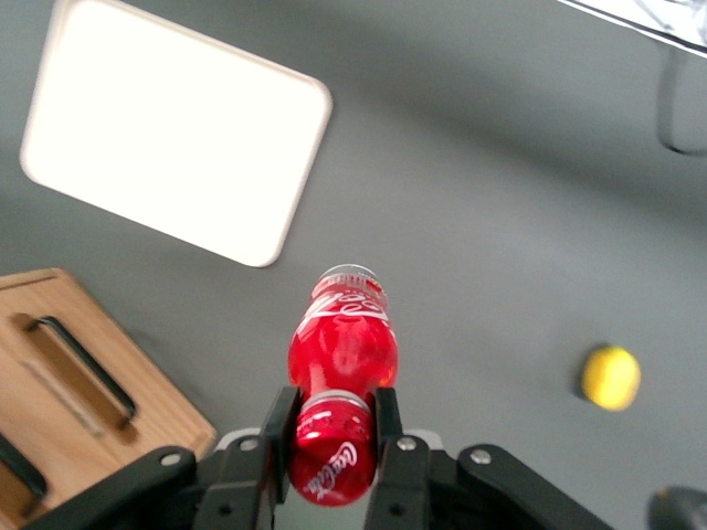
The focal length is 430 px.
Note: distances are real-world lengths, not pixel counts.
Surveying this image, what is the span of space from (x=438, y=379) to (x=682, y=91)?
49.8cm

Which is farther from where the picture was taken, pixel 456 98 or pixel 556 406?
pixel 556 406

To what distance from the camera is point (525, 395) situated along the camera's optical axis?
0.615 meters

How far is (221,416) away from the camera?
25.35 inches

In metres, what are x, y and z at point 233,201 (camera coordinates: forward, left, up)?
(0.590, 0.174, 0.089)

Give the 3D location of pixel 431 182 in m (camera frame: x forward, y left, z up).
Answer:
(0.574, -0.098, 0.111)

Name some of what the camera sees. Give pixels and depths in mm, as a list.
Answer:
- bottle [341, 364]: 160 mm
- tray [167, 138]: 581 mm
- cabinet [77, 385]: 504 mm
- lemon [612, 377]: 557 mm

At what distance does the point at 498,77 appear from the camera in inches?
21.64

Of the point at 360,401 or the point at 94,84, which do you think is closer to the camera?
the point at 360,401

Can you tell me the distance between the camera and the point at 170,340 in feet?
2.060

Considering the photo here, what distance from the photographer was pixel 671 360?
597 millimetres

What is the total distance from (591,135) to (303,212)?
397 millimetres

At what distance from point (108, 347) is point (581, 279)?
25.96 inches

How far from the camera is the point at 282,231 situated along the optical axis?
593 millimetres

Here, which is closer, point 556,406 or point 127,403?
point 127,403

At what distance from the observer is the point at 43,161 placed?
0.594 meters

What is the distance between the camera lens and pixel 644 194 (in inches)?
22.20

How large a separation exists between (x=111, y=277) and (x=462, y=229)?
20.03 inches
